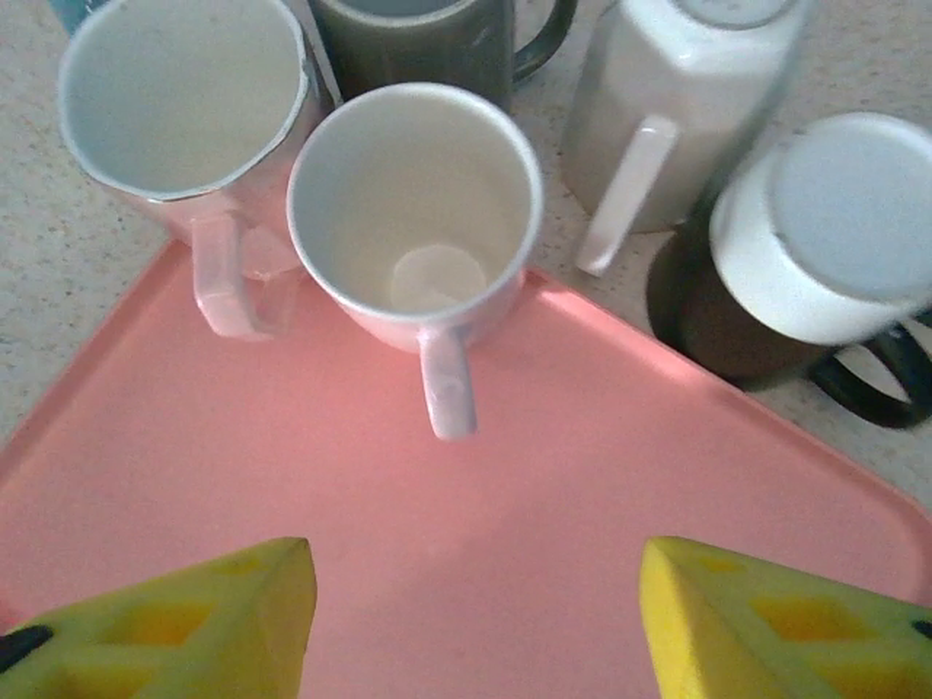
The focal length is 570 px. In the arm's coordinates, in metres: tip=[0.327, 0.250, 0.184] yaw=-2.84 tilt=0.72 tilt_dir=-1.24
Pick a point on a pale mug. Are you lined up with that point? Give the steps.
Pale mug: at (417, 219)
Where the gripper would land, going straight down: (484, 529)
Gap right in the picture ≈ -0.027 m
Gap up in the picture ≈ 0.130 m
Picture right, in the arm's axes = (cos(yaw), sin(yaw)) = (cos(-2.84), sin(-2.84)) = (-0.955, -0.297)
Picture up, in the arm's axes = (-sin(yaw), cos(yaw)) = (0.297, -0.955)
Move = gap right × picture right + gap up × picture up = -0.027 × (-0.955, -0.297) + 0.130 × (0.297, -0.955) = (0.064, -0.116) m
Target = tip + move = (0.327, 0.250) + (0.064, -0.116) = (0.391, 0.134) m
Length of the move = √(0.064² + (-0.116)²) = 0.132 m
Lined up (within 0.02 m)? 0.132 ≥ 0.02, so no
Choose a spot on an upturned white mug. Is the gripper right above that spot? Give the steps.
Upturned white mug: at (670, 104)
Where the gripper would land, going straight down: (484, 529)
Gap right in the picture ≈ 0.069 m
Gap up in the picture ≈ 0.148 m
Picture right, in the arm's axes = (cos(yaw), sin(yaw)) = (cos(-2.84), sin(-2.84)) = (-0.955, -0.297)
Picture up, in the arm's axes = (-sin(yaw), cos(yaw)) = (0.297, -0.955)
Move = gap right × picture right + gap up × picture up = 0.069 × (-0.955, -0.297) + 0.148 × (0.297, -0.955) = (-0.022, -0.162) m
Target = tip + move = (0.327, 0.250) + (-0.022, -0.162) = (0.305, 0.088) m
Length of the move = √((-0.022)² + (-0.162)²) = 0.163 m
Lined up (within 0.02 m)? 0.163 ≥ 0.02, so no
